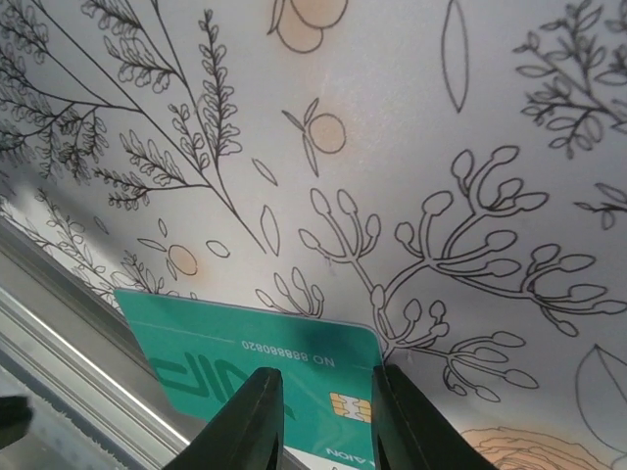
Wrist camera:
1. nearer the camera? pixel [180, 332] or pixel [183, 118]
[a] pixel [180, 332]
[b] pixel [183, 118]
b
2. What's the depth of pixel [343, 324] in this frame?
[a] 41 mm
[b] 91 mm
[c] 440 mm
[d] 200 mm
b
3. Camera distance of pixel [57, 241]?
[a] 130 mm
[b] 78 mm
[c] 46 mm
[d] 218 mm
a
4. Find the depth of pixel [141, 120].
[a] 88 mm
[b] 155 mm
a
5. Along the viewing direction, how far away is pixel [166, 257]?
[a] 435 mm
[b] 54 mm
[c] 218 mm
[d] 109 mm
d
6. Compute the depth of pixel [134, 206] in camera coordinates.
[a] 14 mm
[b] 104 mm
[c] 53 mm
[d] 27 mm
b
